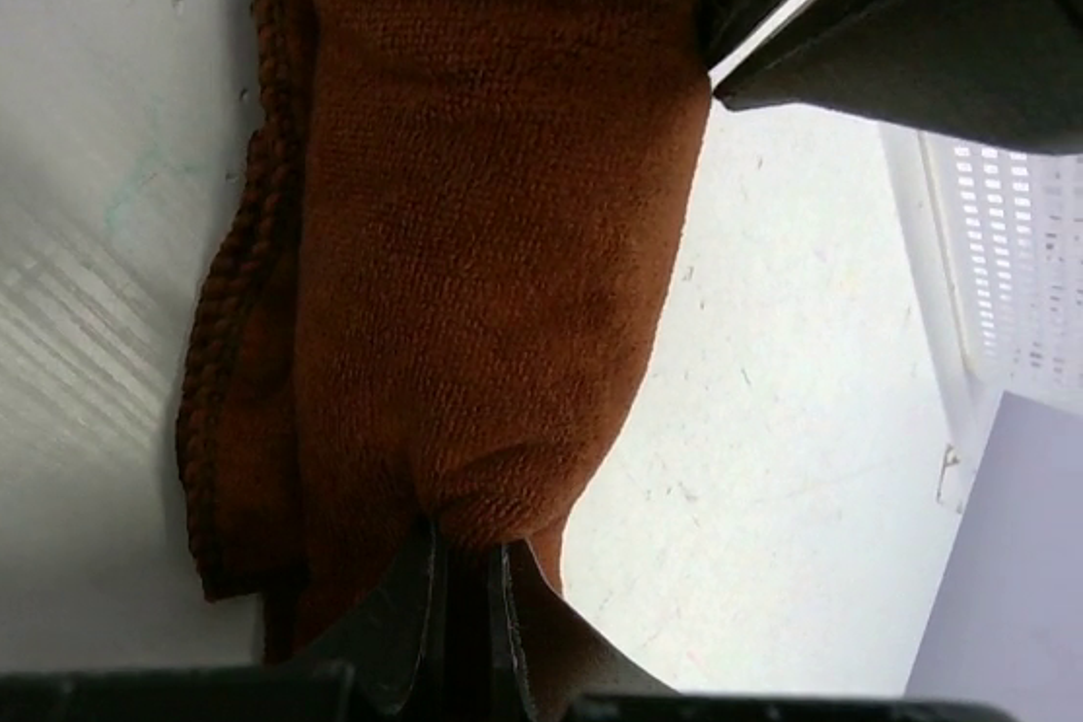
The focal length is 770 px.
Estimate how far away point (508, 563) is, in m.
0.119
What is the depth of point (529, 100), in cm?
12.3
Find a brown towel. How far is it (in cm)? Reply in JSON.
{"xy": [432, 294], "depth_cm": 12.9}
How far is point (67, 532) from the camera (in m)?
0.135
